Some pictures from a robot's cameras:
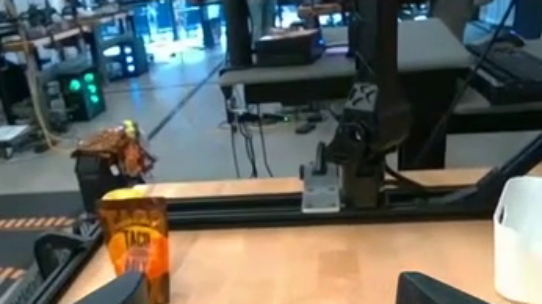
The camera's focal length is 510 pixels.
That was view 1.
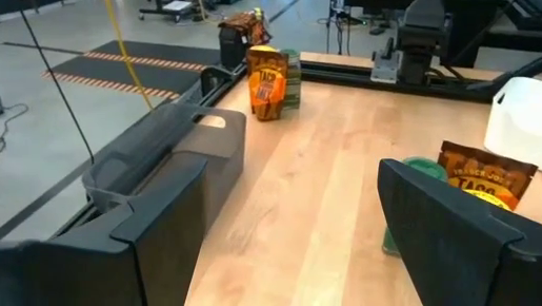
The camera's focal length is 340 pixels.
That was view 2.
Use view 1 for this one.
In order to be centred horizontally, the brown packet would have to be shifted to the right.
